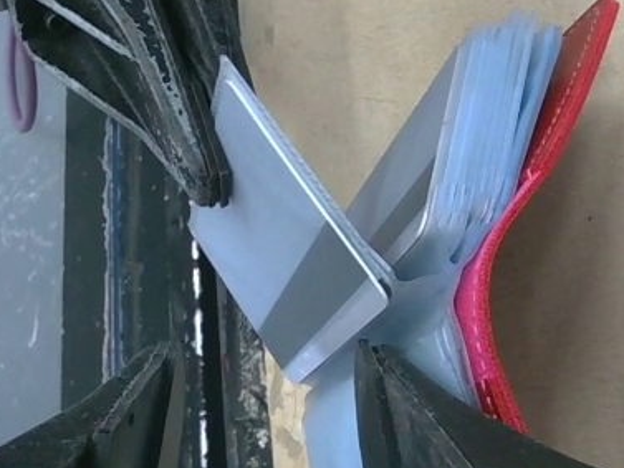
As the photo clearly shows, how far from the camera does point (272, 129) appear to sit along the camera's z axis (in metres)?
0.140

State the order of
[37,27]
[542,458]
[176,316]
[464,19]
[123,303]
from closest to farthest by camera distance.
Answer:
[542,458] → [37,27] → [464,19] → [176,316] → [123,303]

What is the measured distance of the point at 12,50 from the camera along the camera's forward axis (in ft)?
1.562

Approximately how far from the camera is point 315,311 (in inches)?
5.88

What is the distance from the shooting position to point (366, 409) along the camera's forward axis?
145 mm

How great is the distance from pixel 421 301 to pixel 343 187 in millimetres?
136

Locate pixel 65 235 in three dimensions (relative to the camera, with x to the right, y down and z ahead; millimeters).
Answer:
(-137, 1, 392)

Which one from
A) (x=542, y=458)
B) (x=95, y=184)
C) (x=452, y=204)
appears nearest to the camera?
(x=542, y=458)

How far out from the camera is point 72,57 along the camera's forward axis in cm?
19.0

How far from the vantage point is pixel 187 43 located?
157 millimetres

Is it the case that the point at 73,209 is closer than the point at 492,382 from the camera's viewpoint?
No

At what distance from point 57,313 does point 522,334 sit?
26.8 centimetres

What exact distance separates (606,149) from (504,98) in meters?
0.068

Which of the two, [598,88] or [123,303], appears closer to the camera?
[598,88]

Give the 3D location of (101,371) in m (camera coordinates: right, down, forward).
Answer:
(-0.103, 0.067, 0.349)

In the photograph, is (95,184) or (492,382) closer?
(492,382)

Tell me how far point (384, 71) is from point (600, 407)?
13.3 centimetres

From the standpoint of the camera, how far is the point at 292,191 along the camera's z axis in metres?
0.140

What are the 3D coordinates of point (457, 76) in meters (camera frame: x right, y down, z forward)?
(0.031, -0.033, 0.152)

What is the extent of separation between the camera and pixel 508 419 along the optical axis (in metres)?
0.122

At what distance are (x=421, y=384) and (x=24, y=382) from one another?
0.347 meters

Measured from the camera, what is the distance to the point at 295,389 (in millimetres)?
271

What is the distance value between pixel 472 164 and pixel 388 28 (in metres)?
0.135
